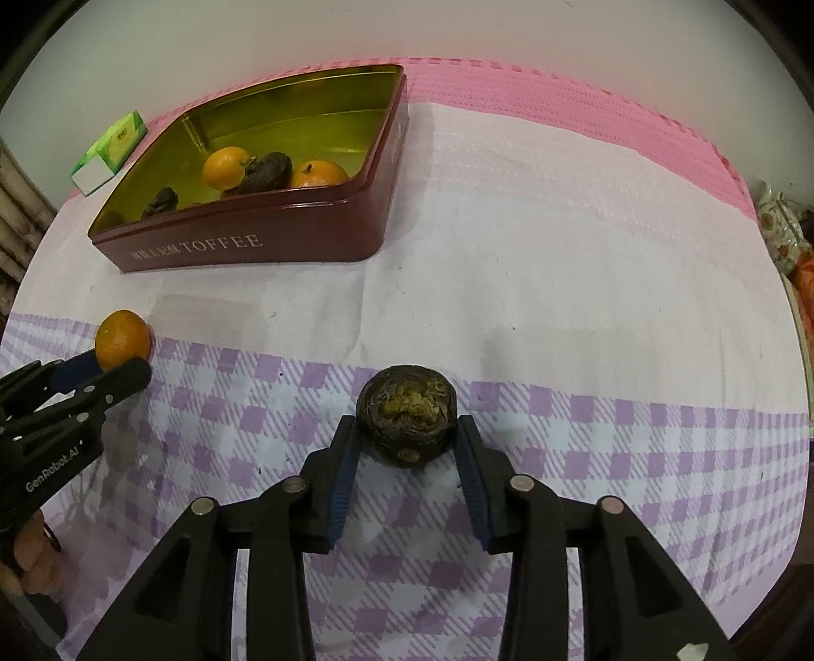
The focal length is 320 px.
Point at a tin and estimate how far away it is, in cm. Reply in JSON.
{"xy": [306, 229], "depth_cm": 13.7}
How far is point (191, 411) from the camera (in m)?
0.134
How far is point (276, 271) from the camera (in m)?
0.161
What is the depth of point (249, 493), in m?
0.119
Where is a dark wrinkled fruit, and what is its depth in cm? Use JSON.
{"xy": [407, 425], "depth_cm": 10.6}
